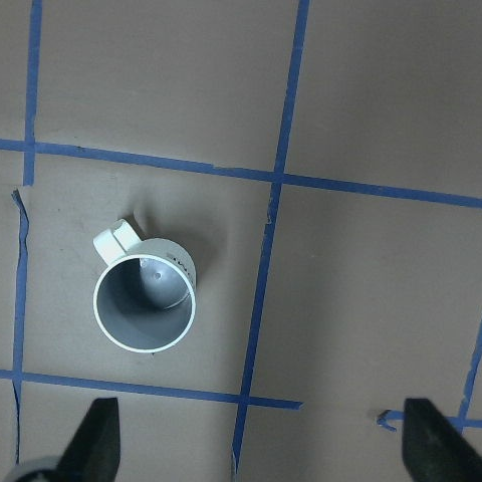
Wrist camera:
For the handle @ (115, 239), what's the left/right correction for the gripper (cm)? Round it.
11 cm to the left.

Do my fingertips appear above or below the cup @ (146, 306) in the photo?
Below.

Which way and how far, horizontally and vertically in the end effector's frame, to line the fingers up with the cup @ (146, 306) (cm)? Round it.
9 cm to the left; 4 cm down.

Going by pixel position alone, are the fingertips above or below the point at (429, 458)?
Above.

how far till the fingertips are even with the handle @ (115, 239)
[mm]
About 273 mm.

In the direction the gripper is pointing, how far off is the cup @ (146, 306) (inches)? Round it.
About 12 in.

